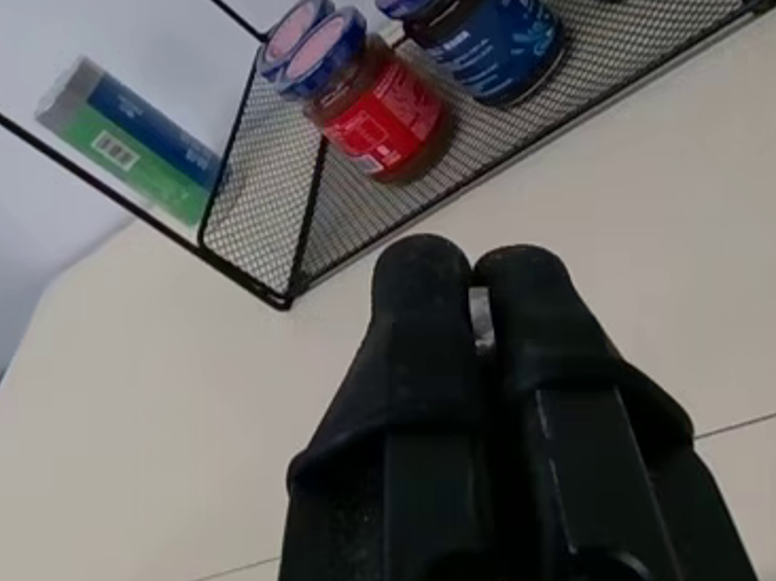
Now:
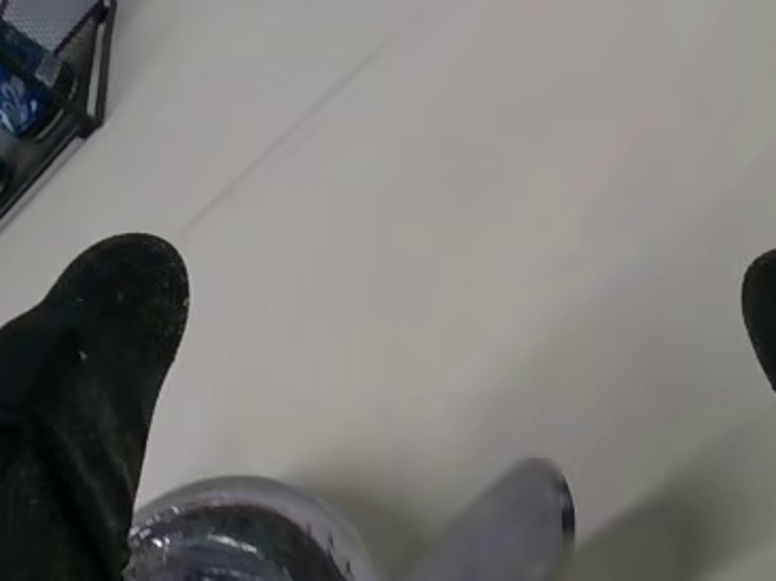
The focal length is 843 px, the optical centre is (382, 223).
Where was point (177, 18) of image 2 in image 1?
out of view
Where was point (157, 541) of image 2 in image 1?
out of view
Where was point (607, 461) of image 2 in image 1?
out of view
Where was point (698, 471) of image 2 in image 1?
out of view
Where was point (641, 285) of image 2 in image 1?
out of view
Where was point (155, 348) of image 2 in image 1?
on the gripper
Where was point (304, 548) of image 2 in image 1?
out of view
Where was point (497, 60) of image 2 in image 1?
out of view
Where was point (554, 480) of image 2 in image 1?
out of view
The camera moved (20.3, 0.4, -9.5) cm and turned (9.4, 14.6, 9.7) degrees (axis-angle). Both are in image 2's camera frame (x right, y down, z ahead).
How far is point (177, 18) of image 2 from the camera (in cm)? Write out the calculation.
Match in image 1: out of view, so can't triangulate
Estimated depth ≈ 45.4 cm
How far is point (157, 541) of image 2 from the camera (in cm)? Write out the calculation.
Match in image 1: out of view, so can't triangulate
Estimated depth ≈ 17.0 cm
